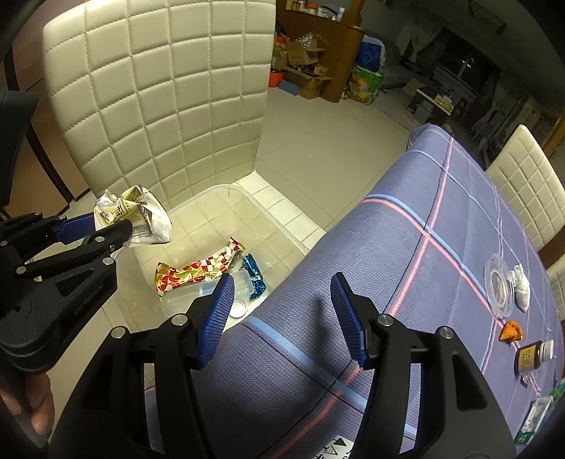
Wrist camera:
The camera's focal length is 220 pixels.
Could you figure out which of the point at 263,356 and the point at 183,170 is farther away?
The point at 183,170.
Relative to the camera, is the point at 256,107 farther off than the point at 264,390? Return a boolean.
True
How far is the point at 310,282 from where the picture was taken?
15.0 centimeters.
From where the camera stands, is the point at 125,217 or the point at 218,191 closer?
The point at 125,217.
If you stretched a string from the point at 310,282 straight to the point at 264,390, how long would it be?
8.1 centimeters.
